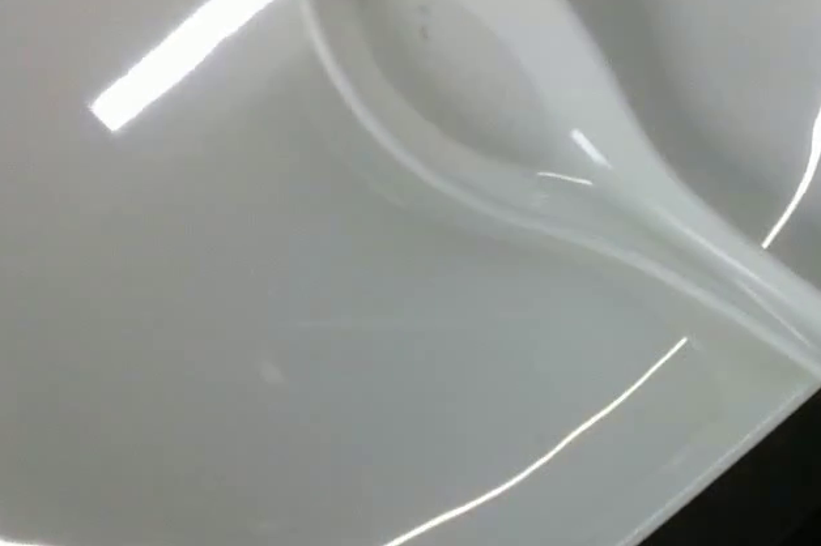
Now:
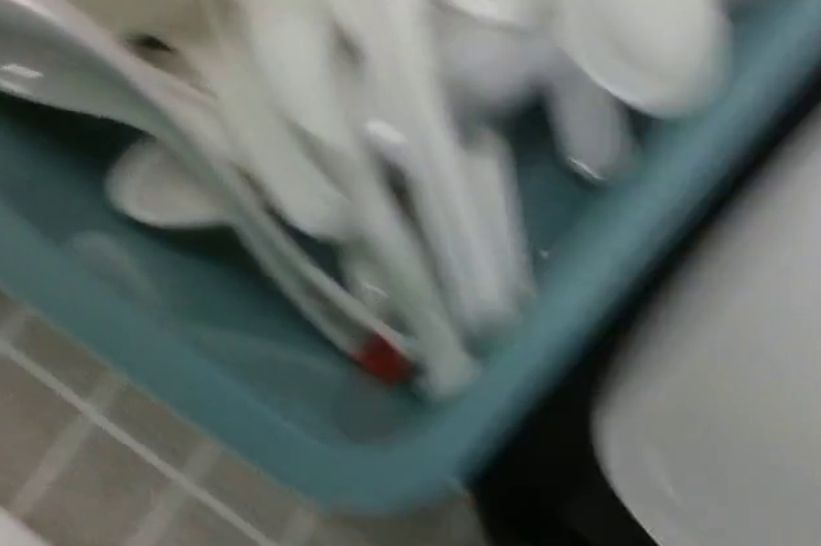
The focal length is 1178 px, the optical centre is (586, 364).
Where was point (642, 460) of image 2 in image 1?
out of view
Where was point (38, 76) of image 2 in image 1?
out of view
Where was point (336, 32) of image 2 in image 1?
out of view
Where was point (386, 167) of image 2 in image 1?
out of view
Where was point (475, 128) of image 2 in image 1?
out of view
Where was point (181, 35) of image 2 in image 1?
out of view
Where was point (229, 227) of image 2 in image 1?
out of view
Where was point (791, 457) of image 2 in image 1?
out of view
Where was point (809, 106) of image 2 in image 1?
out of view
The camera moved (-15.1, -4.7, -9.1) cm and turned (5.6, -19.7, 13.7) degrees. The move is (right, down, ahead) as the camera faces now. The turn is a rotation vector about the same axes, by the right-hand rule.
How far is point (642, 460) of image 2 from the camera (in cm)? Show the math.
Match in image 1: out of view, so can't triangulate
Estimated depth ≈ 32.6 cm
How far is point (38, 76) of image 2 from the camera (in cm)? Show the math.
Match in image 1: out of view, so can't triangulate
Estimated depth ≈ 32.0 cm
